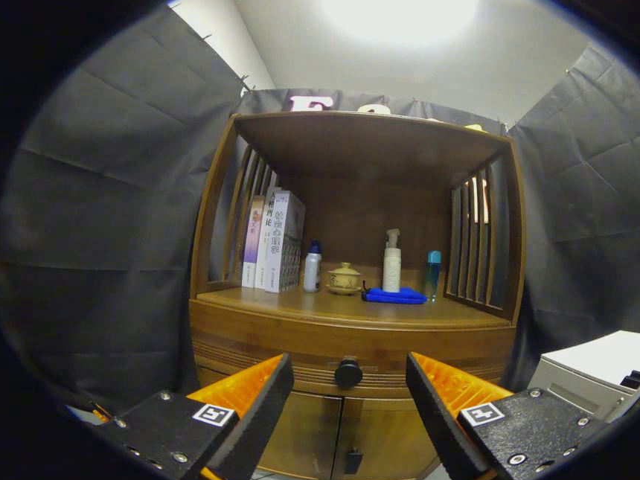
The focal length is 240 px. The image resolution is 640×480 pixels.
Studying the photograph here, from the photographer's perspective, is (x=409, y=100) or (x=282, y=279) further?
(x=409, y=100)

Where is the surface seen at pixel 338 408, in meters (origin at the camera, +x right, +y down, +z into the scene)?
(0.020, 0.303, 0.296)

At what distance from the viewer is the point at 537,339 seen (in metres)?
0.715

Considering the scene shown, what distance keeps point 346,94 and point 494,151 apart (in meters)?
1.450

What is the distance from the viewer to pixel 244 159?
0.509 m

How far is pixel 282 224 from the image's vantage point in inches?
21.24

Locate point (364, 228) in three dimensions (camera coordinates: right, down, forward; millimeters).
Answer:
(130, -41, 712)

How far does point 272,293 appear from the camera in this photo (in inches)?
19.96

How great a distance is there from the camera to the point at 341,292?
1.869ft

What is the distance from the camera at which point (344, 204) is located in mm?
728

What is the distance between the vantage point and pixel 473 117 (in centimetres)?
130.7

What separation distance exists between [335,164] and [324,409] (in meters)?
0.629

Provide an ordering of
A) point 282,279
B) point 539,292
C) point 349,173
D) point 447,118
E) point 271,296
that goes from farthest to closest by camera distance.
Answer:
point 447,118 > point 539,292 > point 349,173 > point 282,279 > point 271,296

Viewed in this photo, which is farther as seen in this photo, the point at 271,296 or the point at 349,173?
the point at 349,173

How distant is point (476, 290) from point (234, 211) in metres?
0.562

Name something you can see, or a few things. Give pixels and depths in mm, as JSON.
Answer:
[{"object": "brown wooden cabinet", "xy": [283, 333], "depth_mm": 329}, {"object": "round black knob", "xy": [348, 372], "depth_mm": 270}, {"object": "folded blue cloth", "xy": [394, 296], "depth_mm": 512}, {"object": "countertop", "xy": [312, 307], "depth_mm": 404}, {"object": "small yellow lidded pot", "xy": [344, 279], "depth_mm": 571}]

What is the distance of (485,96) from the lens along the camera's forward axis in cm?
152.2

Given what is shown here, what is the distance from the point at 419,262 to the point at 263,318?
0.514 m
